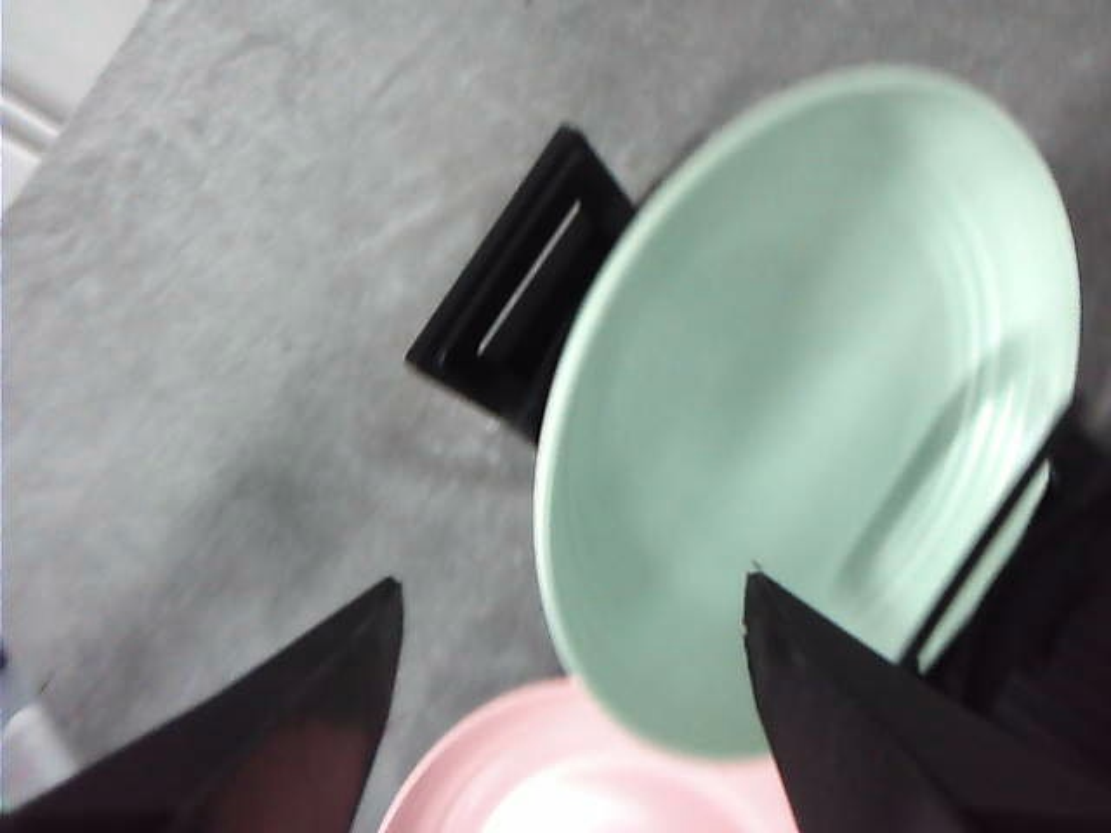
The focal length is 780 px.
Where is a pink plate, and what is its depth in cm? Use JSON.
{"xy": [539, 762], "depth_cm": 32.9}
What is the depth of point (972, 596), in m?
0.265
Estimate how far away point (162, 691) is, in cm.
42.6
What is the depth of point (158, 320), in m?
0.509
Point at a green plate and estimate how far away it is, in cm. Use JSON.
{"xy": [820, 363], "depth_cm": 24.0}
